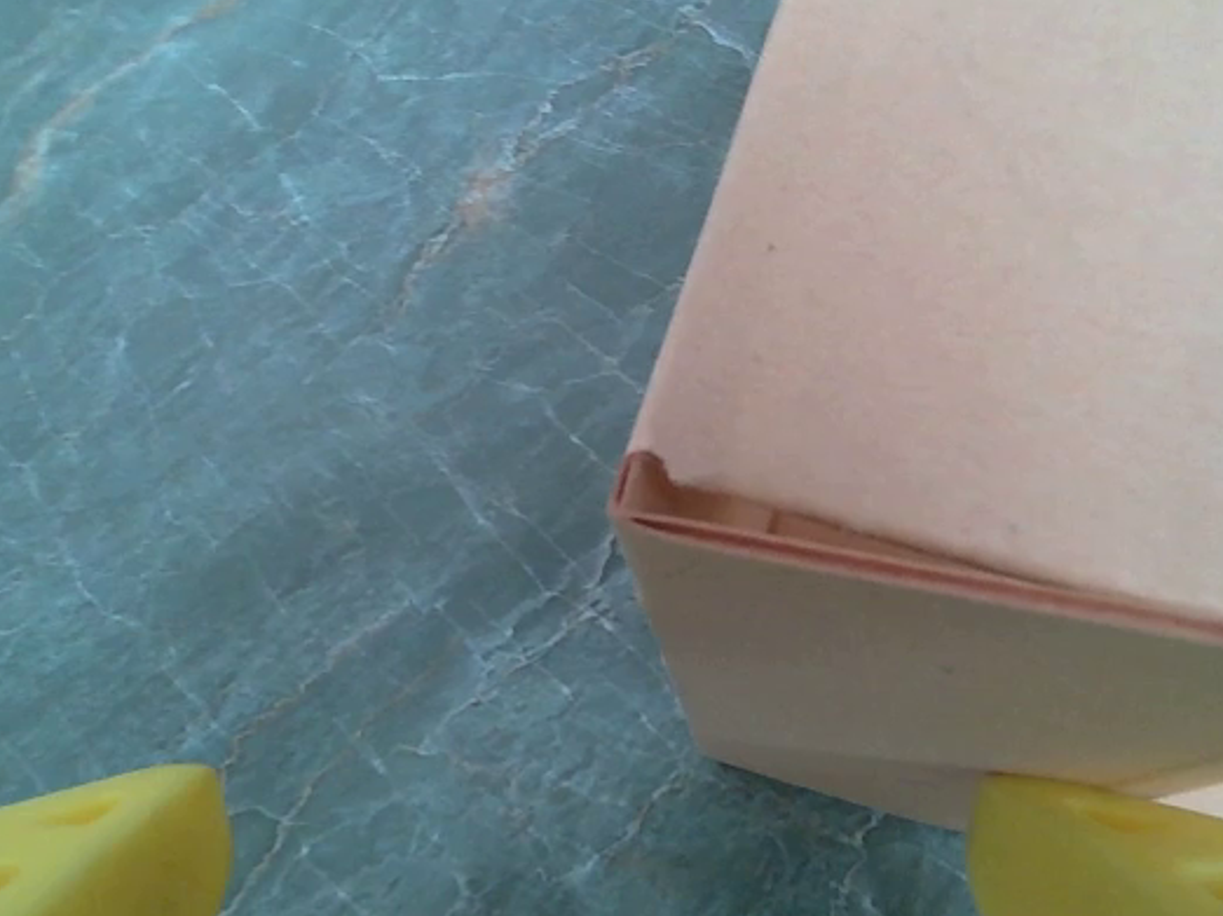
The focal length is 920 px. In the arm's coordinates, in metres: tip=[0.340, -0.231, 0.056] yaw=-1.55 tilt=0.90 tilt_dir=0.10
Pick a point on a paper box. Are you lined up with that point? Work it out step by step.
Paper box: pixel (982, 493)
Where the gripper would land if it went straight down: (638, 841)
Offset right in the picture ~ 0.029 m
Offset up in the picture ~ 0.014 m
Picture right, in the arm's axes = (cos(yaw), sin(yaw)) = (cos(-1.55), sin(-1.55)) = (0.021, -1.000)
Picture up, in the arm's axes = (-sin(yaw), cos(yaw)) = (1.000, 0.021)
Move = offset right * picture right + offset up * picture up = 0.029 * (0.021, -1.000) + 0.014 * (1.000, 0.021) = (0.015, -0.029) m
Goal = tip + move = (0.340, -0.231) + (0.015, -0.029) = (0.355, -0.260) m
Distance to move = sqrt(0.015**2 + (-0.029)**2) = 0.033 m
Lined up (within 0.02 m)? 0.033 >= 0.02, so no
